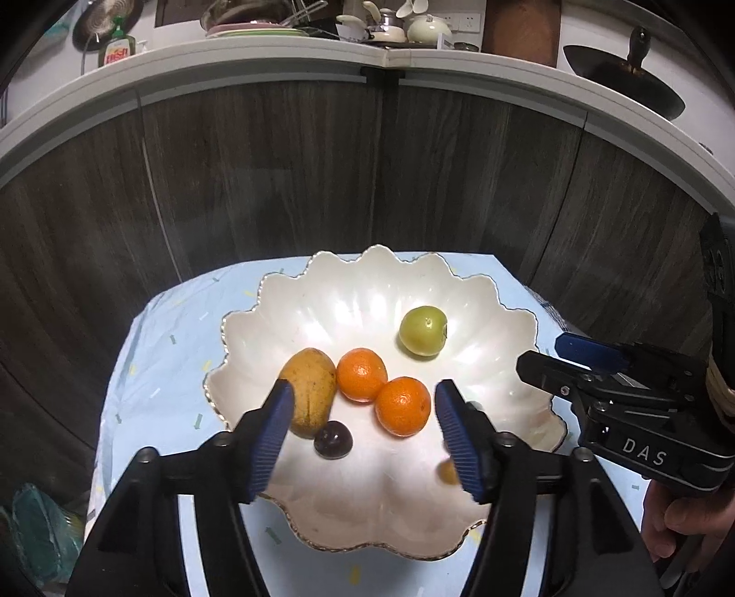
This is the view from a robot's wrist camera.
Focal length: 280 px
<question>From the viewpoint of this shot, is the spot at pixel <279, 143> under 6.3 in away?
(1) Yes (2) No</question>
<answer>2</answer>
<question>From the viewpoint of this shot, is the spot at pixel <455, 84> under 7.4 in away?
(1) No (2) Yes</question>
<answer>1</answer>
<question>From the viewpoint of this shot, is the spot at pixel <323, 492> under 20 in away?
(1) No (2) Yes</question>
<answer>2</answer>
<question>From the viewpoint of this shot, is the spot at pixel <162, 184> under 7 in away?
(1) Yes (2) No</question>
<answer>2</answer>
